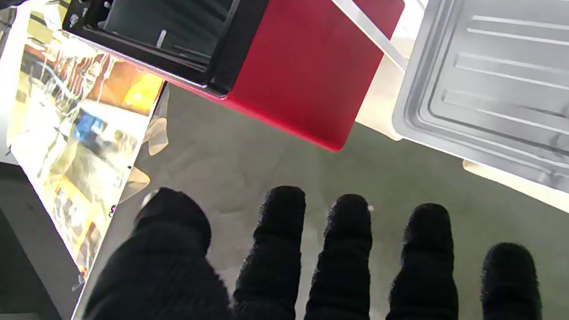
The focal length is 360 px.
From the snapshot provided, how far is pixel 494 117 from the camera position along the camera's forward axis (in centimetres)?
20.1

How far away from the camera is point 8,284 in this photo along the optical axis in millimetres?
3878

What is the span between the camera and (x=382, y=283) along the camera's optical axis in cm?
61.2

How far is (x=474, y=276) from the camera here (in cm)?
53.1

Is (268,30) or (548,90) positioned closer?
(548,90)

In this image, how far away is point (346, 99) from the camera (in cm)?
36.9

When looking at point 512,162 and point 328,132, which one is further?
point 328,132

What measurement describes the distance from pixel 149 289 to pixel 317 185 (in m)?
0.668

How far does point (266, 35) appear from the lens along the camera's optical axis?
282mm

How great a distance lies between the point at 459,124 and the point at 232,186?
2.233 ft

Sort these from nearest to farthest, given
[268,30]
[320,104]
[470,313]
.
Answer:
1. [268,30]
2. [320,104]
3. [470,313]

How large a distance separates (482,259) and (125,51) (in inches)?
21.61

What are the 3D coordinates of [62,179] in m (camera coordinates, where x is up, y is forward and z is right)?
(-0.103, 1.966, -1.111)

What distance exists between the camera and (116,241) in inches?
40.44

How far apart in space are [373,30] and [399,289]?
235 millimetres

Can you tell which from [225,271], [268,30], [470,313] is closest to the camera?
[268,30]

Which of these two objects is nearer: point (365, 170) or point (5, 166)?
point (365, 170)

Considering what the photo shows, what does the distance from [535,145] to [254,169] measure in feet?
2.209

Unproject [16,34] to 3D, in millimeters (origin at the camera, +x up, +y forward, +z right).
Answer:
(932, 2974, -1973)

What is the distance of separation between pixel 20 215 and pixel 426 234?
5083 millimetres

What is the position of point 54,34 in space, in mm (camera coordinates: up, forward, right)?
(834, 2638, -1517)

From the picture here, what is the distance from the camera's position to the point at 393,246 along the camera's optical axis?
0.611 m

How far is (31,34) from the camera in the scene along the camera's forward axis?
2.890m
